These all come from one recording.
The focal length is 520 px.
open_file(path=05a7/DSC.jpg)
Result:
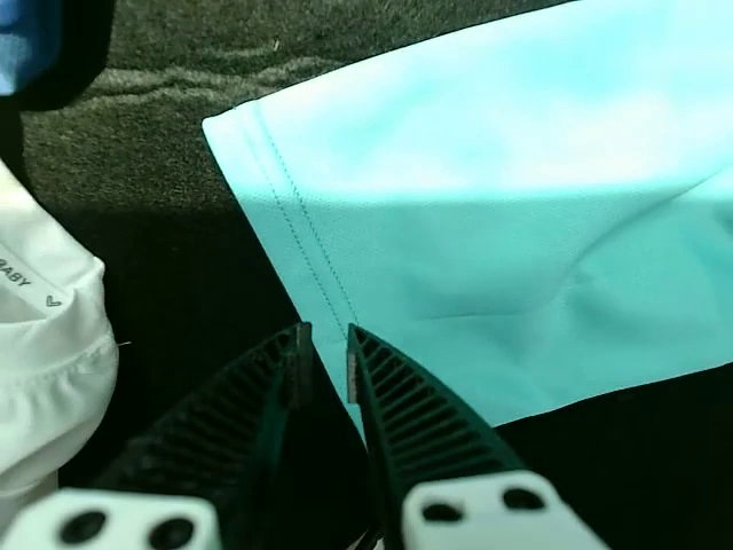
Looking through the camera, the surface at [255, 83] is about 174 mm away.
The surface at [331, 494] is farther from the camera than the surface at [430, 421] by 136 mm.
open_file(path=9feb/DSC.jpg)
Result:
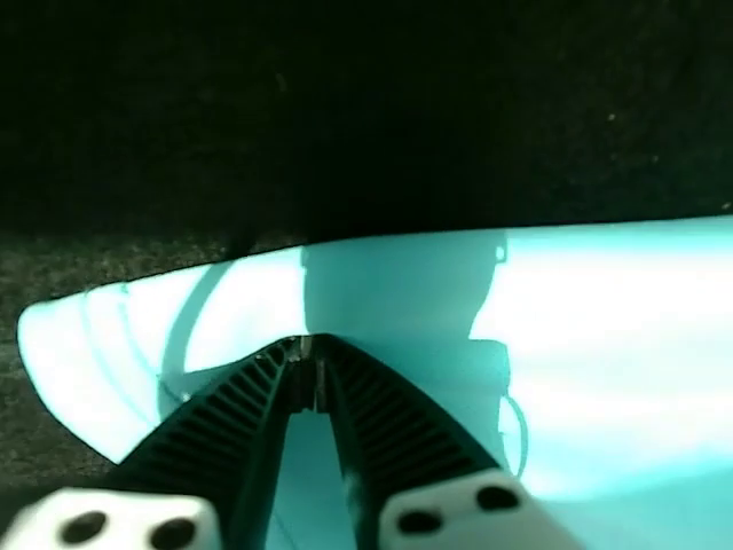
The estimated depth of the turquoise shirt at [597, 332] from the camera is 124 mm.
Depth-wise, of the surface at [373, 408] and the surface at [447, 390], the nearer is the surface at [373, 408].
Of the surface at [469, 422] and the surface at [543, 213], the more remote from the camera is the surface at [469, 422].
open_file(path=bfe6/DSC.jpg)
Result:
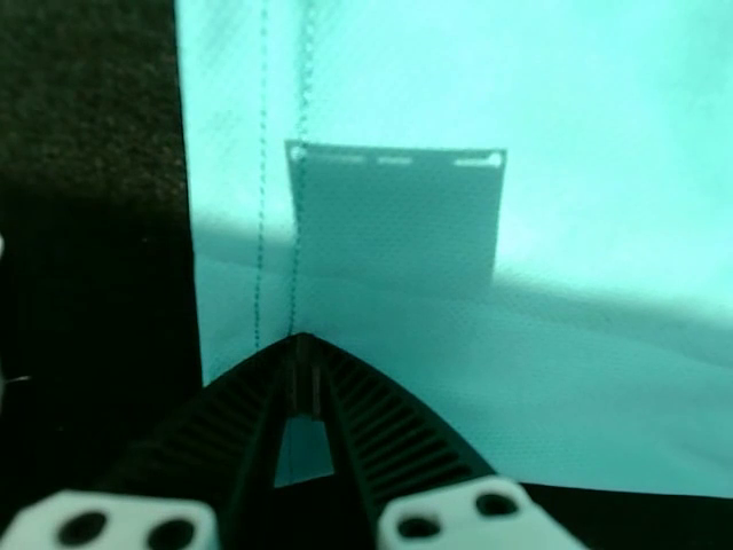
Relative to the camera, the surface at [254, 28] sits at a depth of 103 mm.
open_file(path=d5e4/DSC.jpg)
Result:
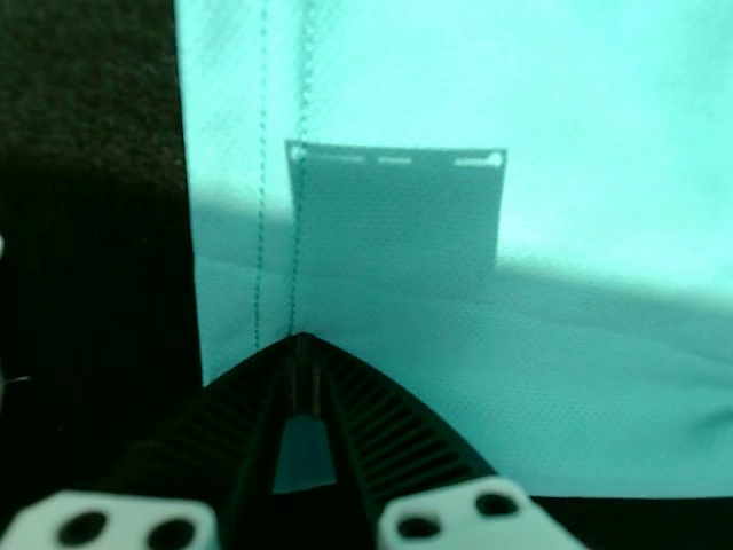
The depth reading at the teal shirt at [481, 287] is 126 mm.
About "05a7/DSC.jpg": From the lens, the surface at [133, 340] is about 208 mm away.
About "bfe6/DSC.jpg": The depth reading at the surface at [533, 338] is 132 mm.
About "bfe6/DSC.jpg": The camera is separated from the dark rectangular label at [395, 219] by 119 mm.
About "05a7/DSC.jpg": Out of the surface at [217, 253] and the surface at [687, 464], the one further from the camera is the surface at [687, 464].
